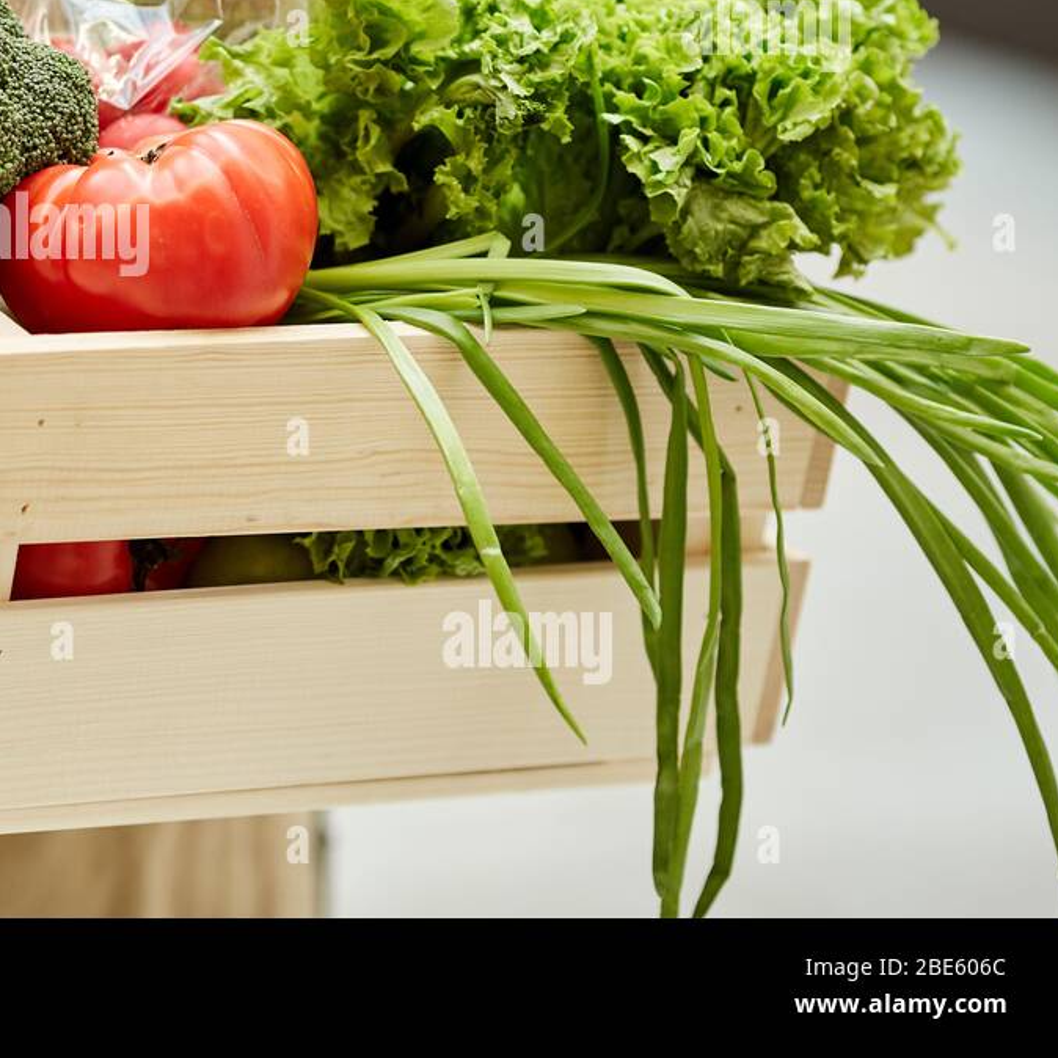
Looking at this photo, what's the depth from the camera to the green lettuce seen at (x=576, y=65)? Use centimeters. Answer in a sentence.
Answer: The estimated depth of the green lettuce seen at (x=576, y=65) from the camera is 102.5 centimeters.
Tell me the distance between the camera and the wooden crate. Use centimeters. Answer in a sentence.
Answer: The wooden crate lies at roughly 93.5 centimeters from the camera.
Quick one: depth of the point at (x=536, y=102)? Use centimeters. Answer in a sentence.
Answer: The distance from the camera to the point at (x=536, y=102) is 101.4 centimeters.
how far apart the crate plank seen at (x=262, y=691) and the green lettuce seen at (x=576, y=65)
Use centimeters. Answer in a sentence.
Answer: The estimated distance from the green lettuce seen at (x=576, y=65) to the crate plank seen at (x=262, y=691) is 22.7 centimeters.
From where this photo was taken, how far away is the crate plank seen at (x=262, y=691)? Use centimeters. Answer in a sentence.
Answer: Measured from the camera, the crate plank seen at (x=262, y=691) is 99.0 centimeters away.
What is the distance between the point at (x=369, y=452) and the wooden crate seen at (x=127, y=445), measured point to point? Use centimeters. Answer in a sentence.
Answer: The actual distance between the point at (x=369, y=452) and the wooden crate seen at (x=127, y=445) is close to 8.1 centimeters.
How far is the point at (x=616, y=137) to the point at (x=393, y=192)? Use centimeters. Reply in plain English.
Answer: Straight-line distance, the point at (x=616, y=137) to the point at (x=393, y=192): 7.5 centimeters.
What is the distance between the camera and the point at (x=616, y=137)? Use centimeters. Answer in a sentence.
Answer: The camera's distance to the point at (x=616, y=137) comes out to 103.8 centimeters.
